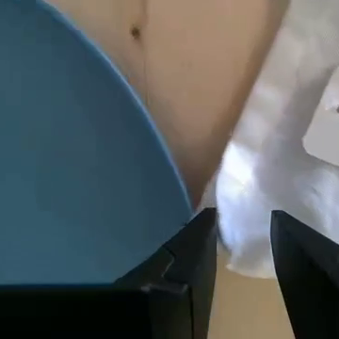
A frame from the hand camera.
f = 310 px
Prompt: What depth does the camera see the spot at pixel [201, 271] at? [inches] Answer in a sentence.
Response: In this image, the depth of the spot at pixel [201, 271] is roughly 2.6 in.

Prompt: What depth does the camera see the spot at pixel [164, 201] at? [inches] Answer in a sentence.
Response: From the lens, the spot at pixel [164, 201] is about 5.1 in away.

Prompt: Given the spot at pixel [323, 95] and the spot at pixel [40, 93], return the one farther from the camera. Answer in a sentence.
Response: Of the pair the spot at pixel [323, 95] and the spot at pixel [40, 93], the one farther out is the spot at pixel [40, 93].

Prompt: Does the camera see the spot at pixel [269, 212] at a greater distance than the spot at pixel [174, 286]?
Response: yes

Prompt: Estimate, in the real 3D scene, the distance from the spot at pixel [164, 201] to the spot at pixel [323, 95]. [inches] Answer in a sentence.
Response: A string stretched from the spot at pixel [164, 201] to the spot at pixel [323, 95] would measure 3.0 in.

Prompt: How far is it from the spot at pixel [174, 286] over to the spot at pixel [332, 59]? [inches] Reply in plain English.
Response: Straight-line distance, the spot at pixel [174, 286] to the spot at pixel [332, 59]: 4.0 in.

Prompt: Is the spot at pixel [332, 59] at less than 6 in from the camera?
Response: yes

